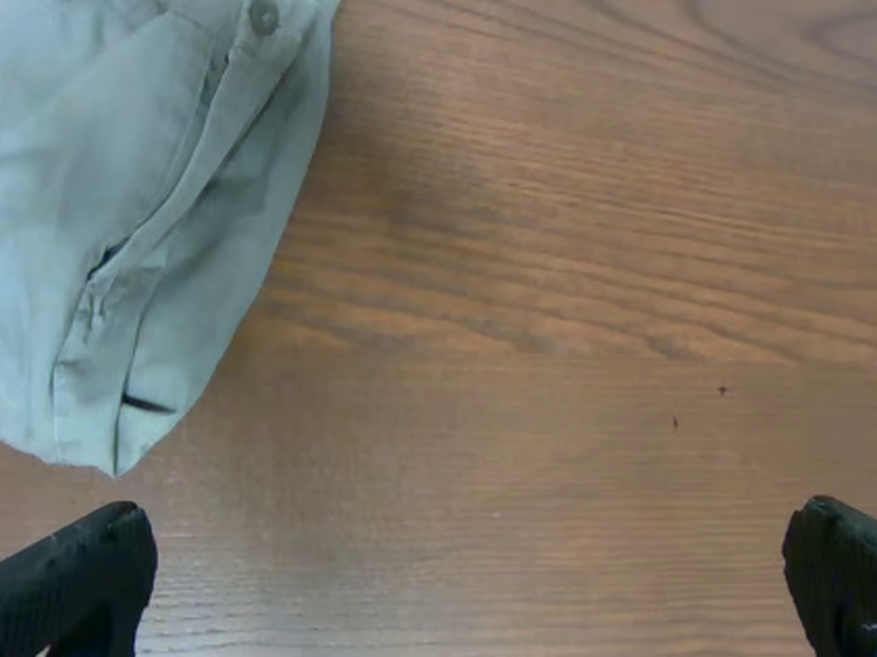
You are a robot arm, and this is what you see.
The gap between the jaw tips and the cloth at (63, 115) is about 27.8 centimeters.
